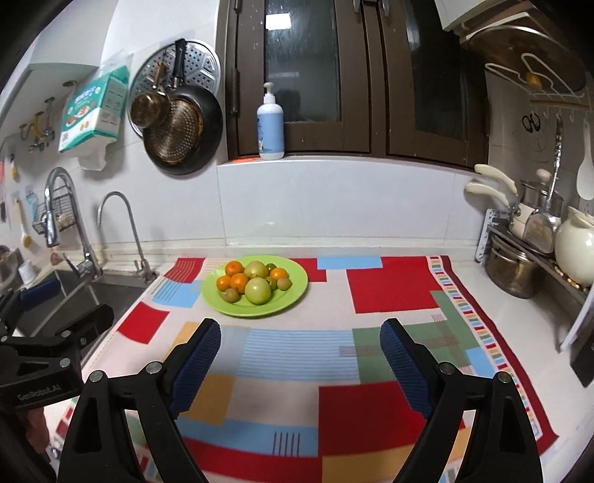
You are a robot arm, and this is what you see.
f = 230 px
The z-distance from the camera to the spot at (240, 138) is 51.4 cm.
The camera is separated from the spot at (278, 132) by 45.9 cm.
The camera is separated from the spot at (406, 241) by 54.2 cm.
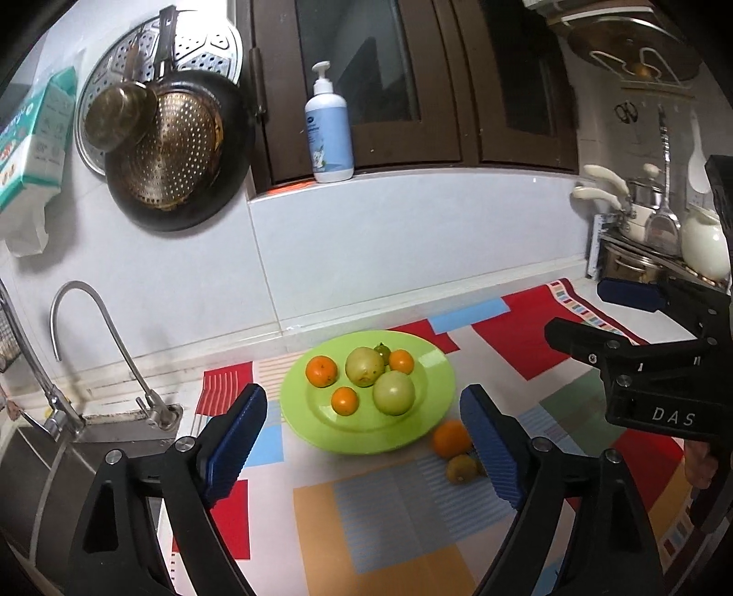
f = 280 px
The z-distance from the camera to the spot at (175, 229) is 30.7 cm.
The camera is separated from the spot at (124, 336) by 35.4 cm.
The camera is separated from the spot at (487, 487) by 20.7 cm.
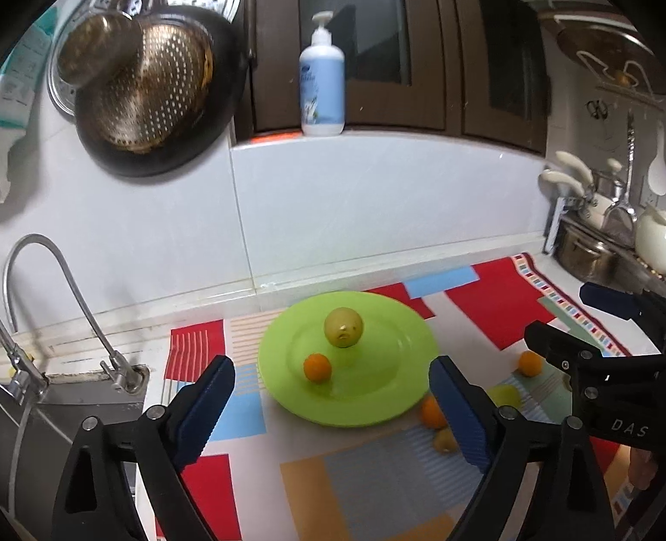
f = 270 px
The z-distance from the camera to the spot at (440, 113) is 39.5 cm.
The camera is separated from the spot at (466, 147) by 36.9 cm.
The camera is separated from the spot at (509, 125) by 43.8 cm.
